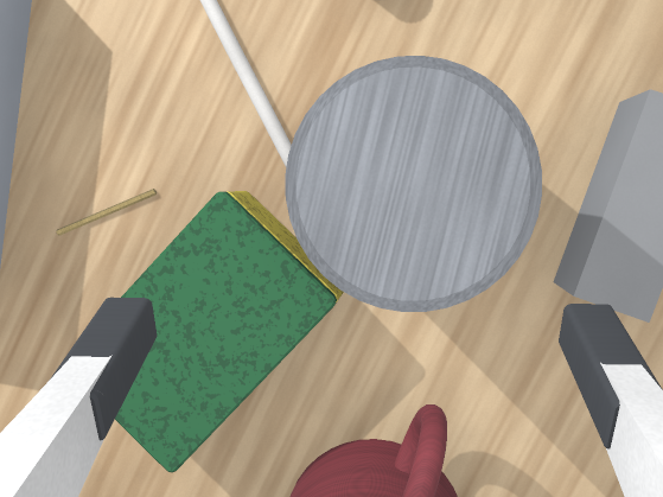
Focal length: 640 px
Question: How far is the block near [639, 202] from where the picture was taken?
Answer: The block near [639, 202] sits about 24.5cm away.

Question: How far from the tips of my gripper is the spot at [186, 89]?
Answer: That's about 20.1cm.

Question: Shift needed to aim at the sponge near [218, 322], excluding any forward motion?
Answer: 5.9cm left and 7.5cm down should do it.

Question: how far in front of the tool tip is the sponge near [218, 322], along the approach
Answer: Around 10.7cm forward.

